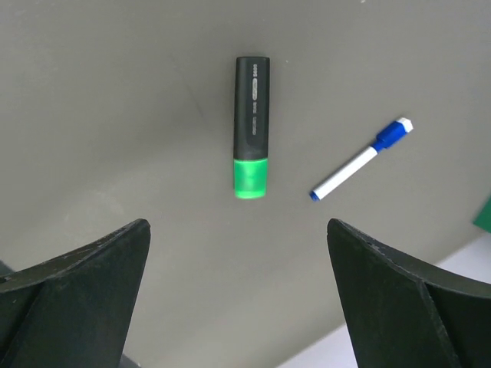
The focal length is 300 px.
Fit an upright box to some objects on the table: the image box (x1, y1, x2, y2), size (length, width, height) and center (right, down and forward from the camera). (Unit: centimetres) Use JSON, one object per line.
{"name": "black and green highlighter", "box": [233, 57, 270, 199], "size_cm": [10.3, 2.6, 1.8], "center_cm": [0.3, -3.9, 22.8]}

